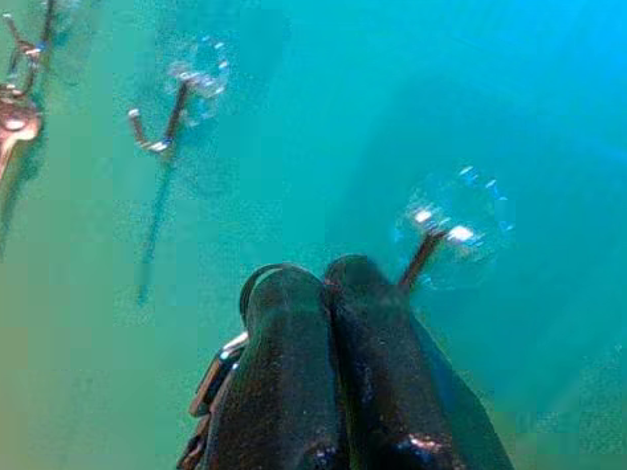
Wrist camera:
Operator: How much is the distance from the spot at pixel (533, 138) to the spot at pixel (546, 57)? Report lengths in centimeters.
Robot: about 1.5 centimeters
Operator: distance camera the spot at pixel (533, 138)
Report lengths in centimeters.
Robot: about 10.6 centimeters
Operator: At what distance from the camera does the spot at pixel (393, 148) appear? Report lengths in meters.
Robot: about 0.124 meters
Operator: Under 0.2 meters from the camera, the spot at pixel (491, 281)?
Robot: yes
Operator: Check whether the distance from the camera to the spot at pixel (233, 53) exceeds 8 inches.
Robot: no
